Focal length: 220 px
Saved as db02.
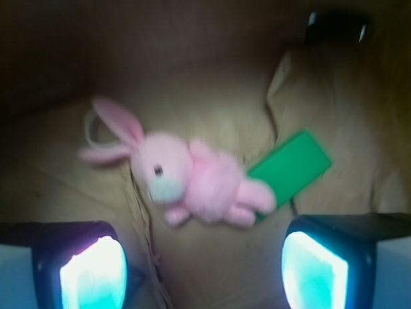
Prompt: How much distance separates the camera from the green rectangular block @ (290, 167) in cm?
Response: From the lens, the green rectangular block @ (290, 167) is about 14.7 centimeters away.

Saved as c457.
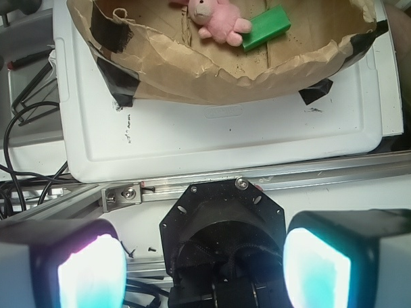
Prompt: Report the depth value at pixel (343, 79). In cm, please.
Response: The z-distance from the camera to pixel (343, 79) is 27.8 centimeters.

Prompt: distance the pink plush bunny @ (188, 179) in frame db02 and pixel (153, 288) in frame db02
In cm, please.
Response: The distance separating the pink plush bunny @ (188, 179) in frame db02 and pixel (153, 288) in frame db02 is roughly 7.5 centimeters.

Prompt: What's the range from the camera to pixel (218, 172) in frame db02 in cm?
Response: The estimated depth of pixel (218, 172) in frame db02 from the camera is 12.5 centimeters.

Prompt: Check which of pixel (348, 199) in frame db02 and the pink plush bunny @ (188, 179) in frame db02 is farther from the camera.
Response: Comparing how far pixel (348, 199) in frame db02 and the pink plush bunny @ (188, 179) in frame db02 are from the camera, the farther is pixel (348, 199) in frame db02.

